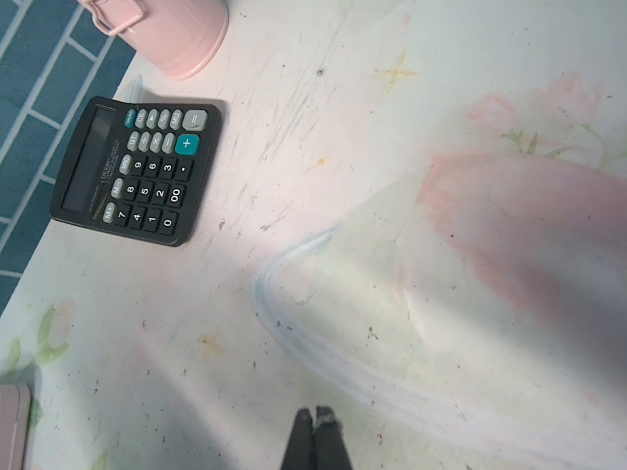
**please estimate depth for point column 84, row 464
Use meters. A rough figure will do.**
0.27

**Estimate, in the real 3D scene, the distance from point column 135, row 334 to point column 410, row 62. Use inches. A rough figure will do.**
11

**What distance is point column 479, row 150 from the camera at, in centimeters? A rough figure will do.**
20

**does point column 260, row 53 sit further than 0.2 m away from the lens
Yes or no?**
yes

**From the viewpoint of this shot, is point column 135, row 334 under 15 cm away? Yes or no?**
no

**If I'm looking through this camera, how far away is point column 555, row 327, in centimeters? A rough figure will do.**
16

